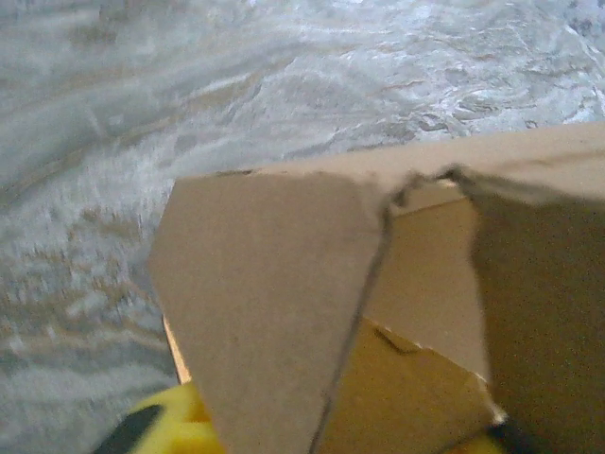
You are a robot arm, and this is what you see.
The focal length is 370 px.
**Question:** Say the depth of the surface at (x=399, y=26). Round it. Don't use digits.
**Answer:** Thirty-six centimetres

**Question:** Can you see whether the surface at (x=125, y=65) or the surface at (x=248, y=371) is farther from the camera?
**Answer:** The surface at (x=125, y=65)

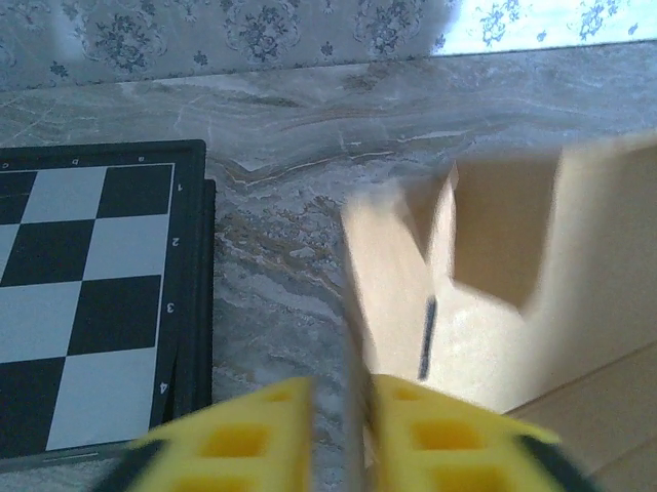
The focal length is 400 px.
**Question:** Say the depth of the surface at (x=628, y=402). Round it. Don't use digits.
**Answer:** Twenty-two centimetres

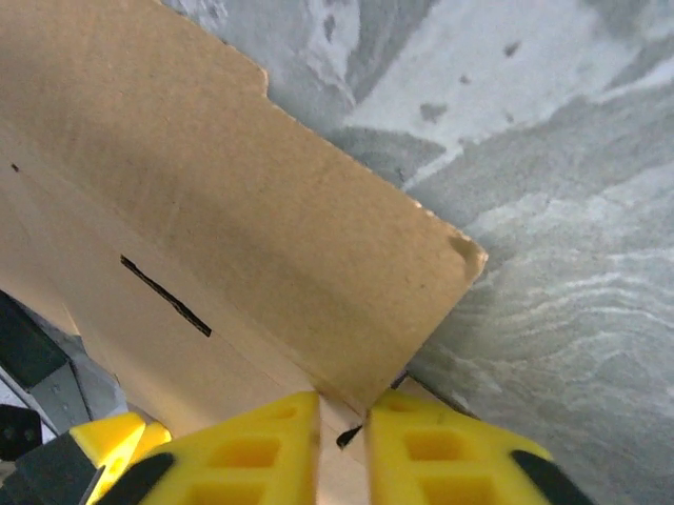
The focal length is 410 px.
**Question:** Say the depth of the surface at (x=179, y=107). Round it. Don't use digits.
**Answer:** Eight centimetres

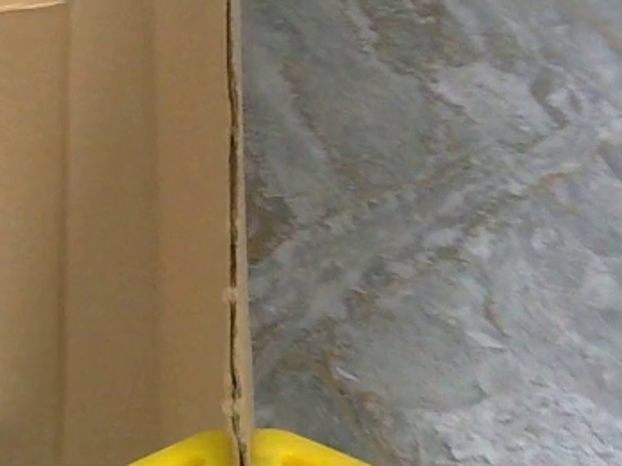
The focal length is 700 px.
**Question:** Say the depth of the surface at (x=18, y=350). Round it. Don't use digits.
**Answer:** Twenty-six centimetres

